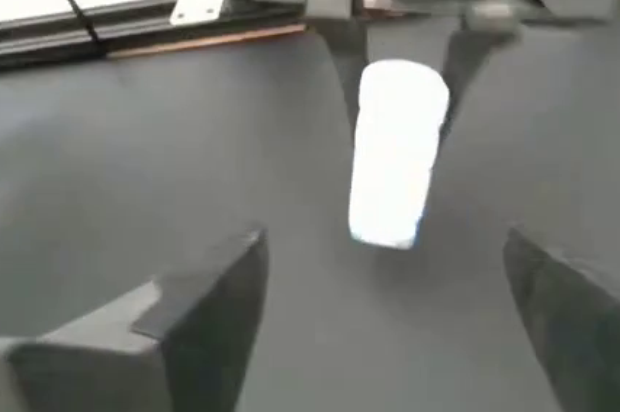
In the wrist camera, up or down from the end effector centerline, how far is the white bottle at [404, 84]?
I'd say 0.017 meters up.
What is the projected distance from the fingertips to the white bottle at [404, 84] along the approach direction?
Looks like 0.126 meters.
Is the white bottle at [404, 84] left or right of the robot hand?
From what I can see, right.
